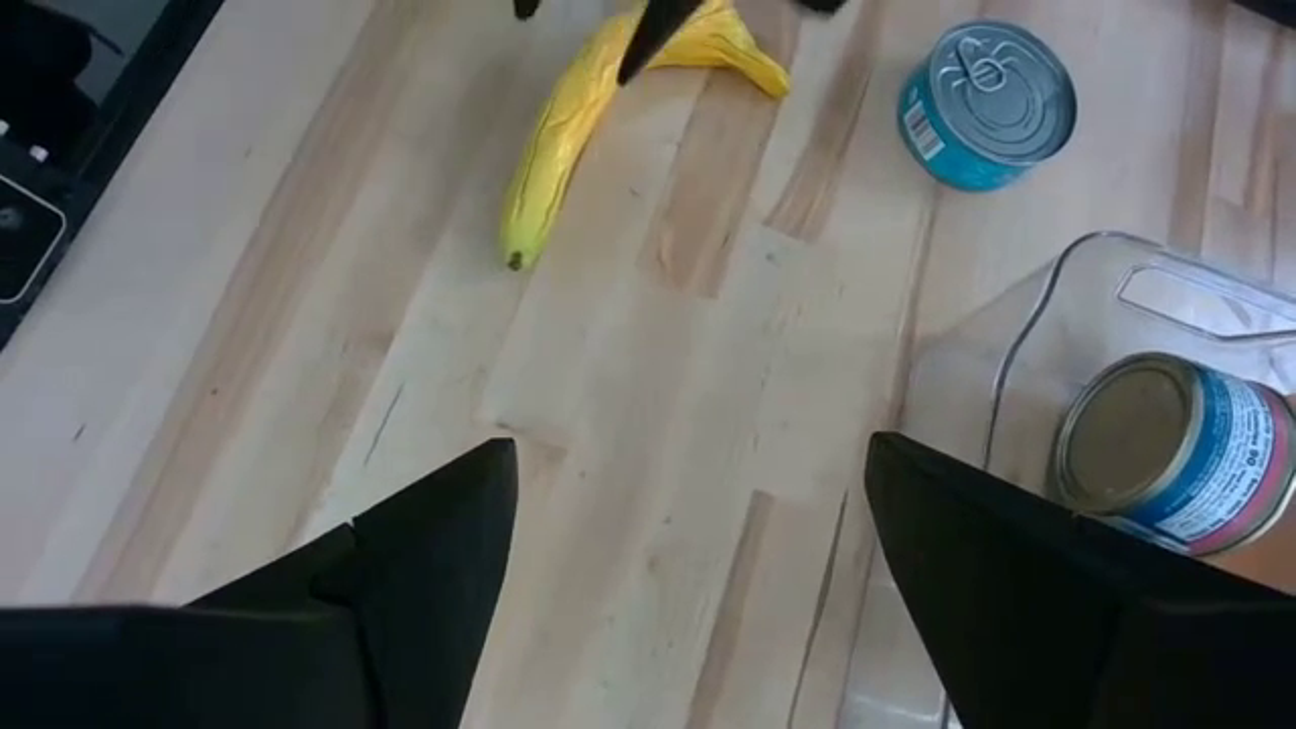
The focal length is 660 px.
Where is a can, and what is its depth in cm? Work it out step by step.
Position in the image: (987, 94)
Edge pixels: (925, 168), (1047, 46)
Size in pixels = √((1047 - 925)² + (168 - 46)²) = 173 px
True size ≈ 9.3 cm
Depth = focal length · true size / size in pixels = 660 · 9.3 / 173 = 35.5 cm
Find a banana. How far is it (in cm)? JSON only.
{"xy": [713, 41], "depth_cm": 33.2}
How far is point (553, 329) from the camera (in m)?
0.307
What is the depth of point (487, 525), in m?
0.089
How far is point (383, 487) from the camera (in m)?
0.280
